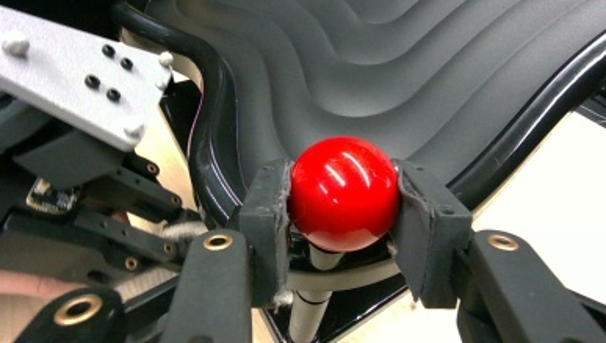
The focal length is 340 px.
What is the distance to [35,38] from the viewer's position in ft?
0.322

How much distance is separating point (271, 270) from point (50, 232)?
0.098 meters

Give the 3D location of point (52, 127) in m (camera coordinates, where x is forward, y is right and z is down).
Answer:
(0.109, -0.080, -0.014)

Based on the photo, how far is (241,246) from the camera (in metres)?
0.068

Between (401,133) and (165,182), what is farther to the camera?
(165,182)

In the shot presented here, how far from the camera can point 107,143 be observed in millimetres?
113

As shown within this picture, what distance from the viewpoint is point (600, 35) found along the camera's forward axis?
0.120 meters

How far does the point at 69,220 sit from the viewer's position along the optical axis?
133 millimetres

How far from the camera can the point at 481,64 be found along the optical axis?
5.38 inches

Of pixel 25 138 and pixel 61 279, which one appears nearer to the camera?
pixel 25 138

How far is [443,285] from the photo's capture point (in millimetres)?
77

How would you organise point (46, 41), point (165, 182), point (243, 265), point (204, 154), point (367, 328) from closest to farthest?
1. point (243, 265)
2. point (46, 41)
3. point (204, 154)
4. point (367, 328)
5. point (165, 182)

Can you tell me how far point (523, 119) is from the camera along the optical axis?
119 mm

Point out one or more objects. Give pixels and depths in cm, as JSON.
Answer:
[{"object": "red ball", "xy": [345, 193], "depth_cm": 8.8}]

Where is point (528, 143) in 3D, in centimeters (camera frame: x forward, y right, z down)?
(11.9, 8.1, -1.0)

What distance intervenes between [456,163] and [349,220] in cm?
5.8

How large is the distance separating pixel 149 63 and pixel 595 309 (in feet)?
0.490

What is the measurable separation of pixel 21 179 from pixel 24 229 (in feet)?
0.060
